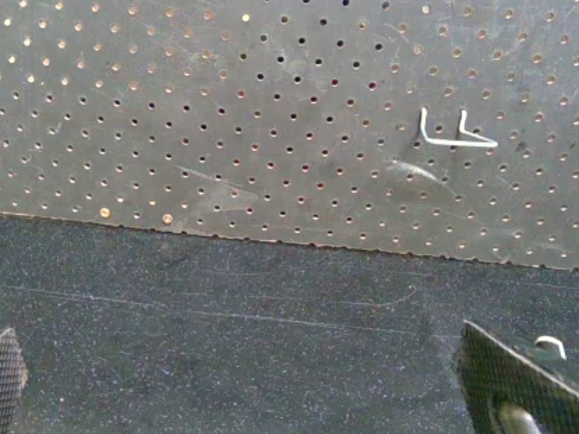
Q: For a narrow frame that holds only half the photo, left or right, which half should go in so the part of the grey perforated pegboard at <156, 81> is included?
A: Left
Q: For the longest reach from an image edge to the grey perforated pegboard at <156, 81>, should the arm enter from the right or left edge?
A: Right
